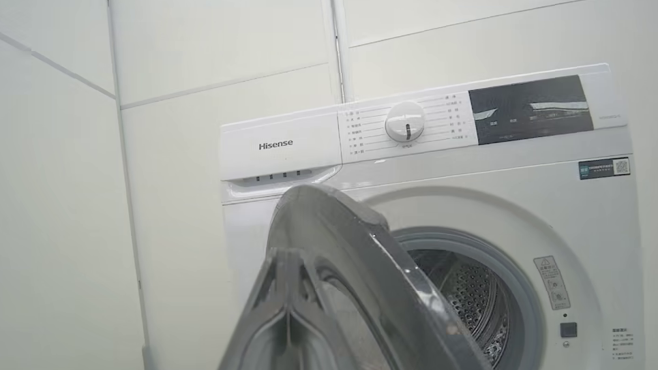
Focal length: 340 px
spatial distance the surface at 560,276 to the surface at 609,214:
9.7 centimeters.
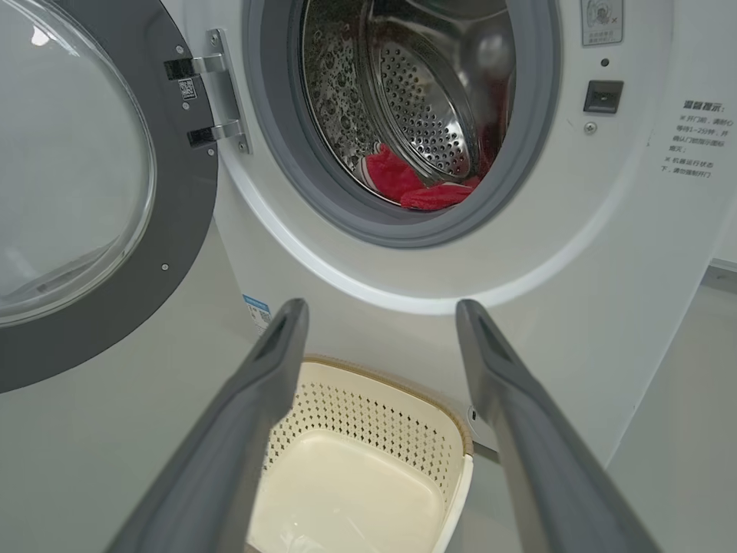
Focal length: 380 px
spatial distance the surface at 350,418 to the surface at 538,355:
27.2 centimeters.
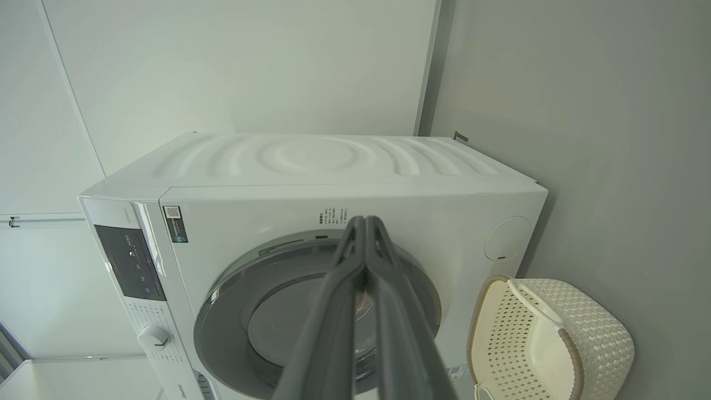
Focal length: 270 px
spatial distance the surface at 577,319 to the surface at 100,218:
63.6 centimeters.
